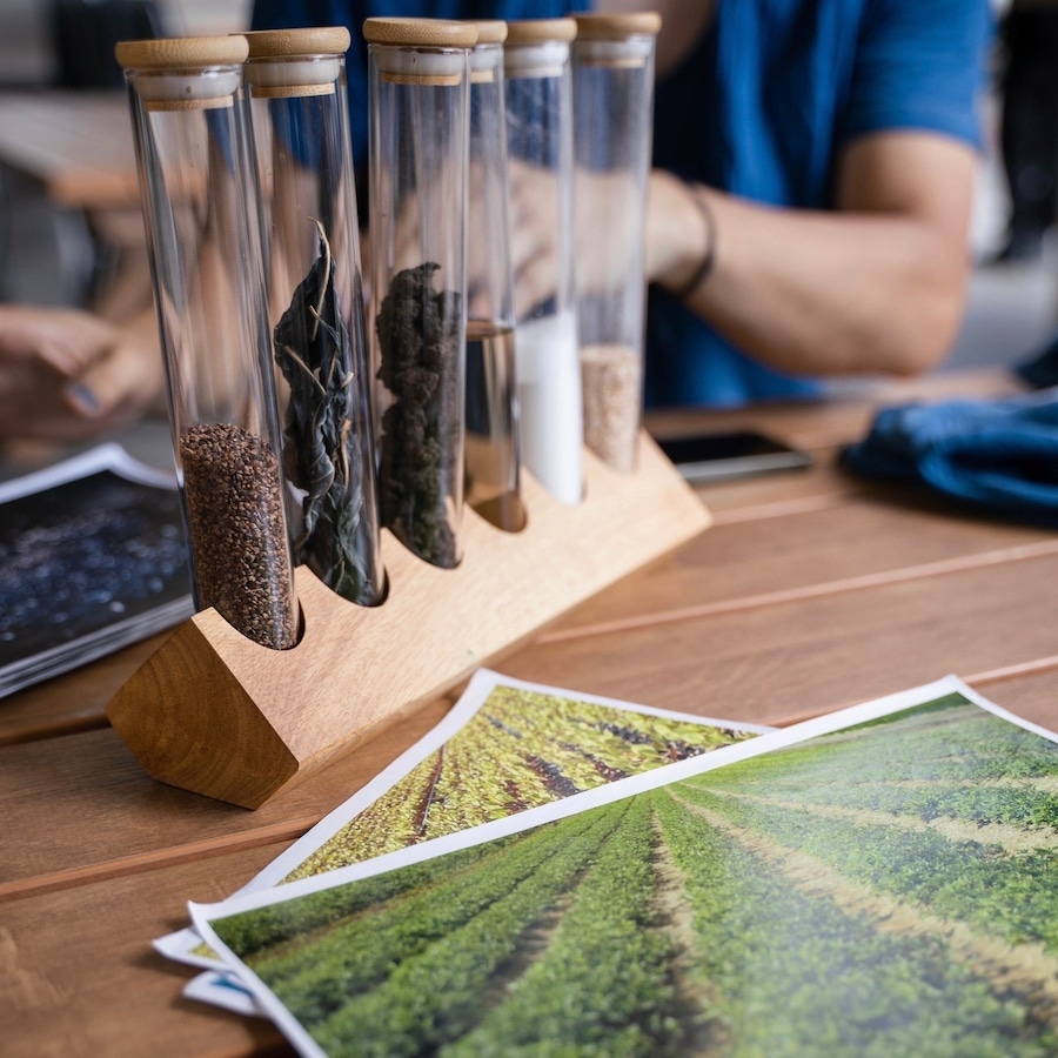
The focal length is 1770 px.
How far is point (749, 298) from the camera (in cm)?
104.2
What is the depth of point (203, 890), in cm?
57.5
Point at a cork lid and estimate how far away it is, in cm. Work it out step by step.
Location: (181, 52)
Edges: (114, 54), (248, 49)
Size in the image = √((248 − 114)² + (54 − 49)²) = 134 px
Actual size ≈ 4.2 cm
Distance = focal length × actual size ÷ size in the image = 1770 × 4.2 ÷ 134 = 55.5 cm
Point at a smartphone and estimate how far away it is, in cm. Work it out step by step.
Location: (730, 455)
Edges: (661, 449), (811, 457)
Size in the image = √((811 − 661)² + (457 − 449)²) = 150 px
Actual size ≈ 7.9 cm
Distance = focal length × actual size ÷ size in the image = 1770 × 7.9 ÷ 150 = 93.2 cm
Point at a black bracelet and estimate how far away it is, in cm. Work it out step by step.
Location: (709, 247)
Edges: (685, 300), (700, 189)
Size in the image = √((700 − 685)² + (300 − 189)²) = 112 px
Actual size ≈ 6.4 cm
Distance = focal length × actual size ÷ size in the image = 1770 × 6.4 ÷ 112 = 101.1 cm
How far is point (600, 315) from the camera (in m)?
0.79
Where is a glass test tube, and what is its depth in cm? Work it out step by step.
Location: (215, 323)
Edges: (178, 41), (253, 638)
Size in the image = √((253 − 178)² + (638 − 41)²) = 602 px
Actual size ≈ 20.3 cm
Distance = focal length × actual size ÷ size in the image = 1770 × 20.3 ÷ 602 = 59.7 cm
